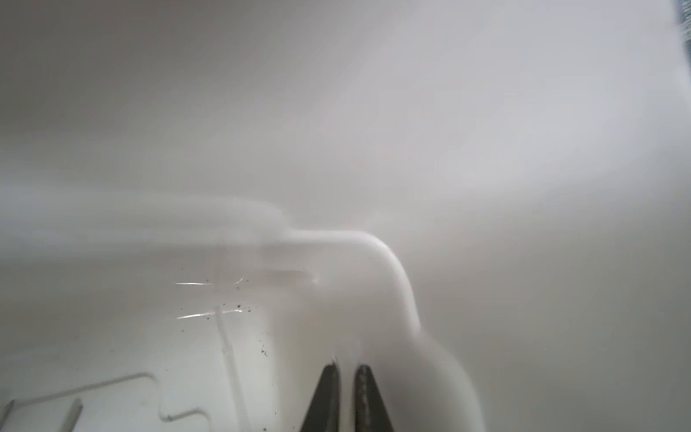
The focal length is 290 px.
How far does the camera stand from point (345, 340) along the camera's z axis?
0.121 meters

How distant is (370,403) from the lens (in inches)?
2.90

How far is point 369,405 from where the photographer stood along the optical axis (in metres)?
0.073

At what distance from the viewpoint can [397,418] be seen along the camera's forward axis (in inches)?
4.03

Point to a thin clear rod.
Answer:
(232,371)
